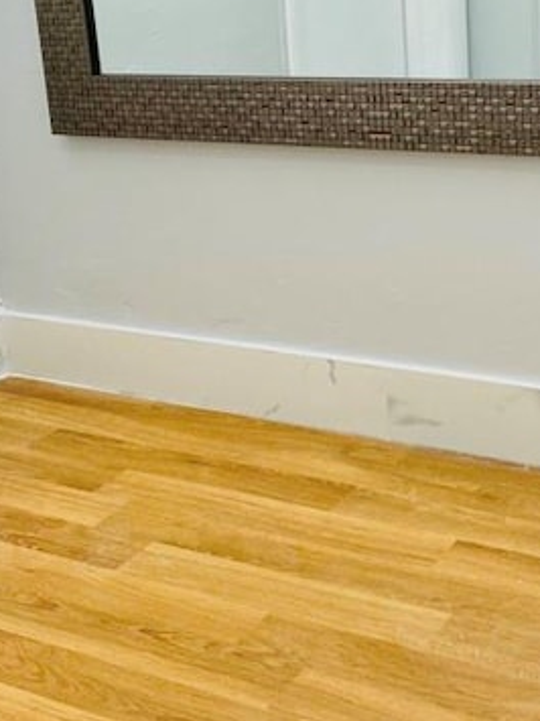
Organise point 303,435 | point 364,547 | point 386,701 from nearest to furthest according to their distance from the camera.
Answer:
point 386,701
point 364,547
point 303,435

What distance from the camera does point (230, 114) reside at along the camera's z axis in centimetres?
156

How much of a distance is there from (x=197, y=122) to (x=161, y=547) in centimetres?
50

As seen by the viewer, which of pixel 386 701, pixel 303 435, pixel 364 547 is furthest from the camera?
pixel 303 435

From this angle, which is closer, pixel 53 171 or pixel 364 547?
pixel 364 547

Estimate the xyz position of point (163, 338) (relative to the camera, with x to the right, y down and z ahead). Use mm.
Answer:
(-136, -30, 1737)

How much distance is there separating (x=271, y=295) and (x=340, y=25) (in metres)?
0.35

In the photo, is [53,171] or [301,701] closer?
[301,701]

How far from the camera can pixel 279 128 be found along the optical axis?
153cm

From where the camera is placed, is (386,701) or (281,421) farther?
(281,421)

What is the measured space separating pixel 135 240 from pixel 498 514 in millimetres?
591

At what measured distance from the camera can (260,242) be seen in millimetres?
1621

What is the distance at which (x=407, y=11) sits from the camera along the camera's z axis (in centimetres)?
142

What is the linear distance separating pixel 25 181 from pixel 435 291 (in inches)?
23.5

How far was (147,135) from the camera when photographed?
1630 mm

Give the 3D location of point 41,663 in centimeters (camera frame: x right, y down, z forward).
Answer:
(-20, 26, 125)

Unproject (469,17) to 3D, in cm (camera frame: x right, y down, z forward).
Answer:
(21, -36, 138)

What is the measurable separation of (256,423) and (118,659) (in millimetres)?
489

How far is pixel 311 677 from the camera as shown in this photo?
1.20 metres

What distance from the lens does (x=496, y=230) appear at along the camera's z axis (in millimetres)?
1454

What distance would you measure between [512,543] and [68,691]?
458 mm

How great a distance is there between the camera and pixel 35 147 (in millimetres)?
1753

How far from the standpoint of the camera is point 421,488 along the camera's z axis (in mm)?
1497
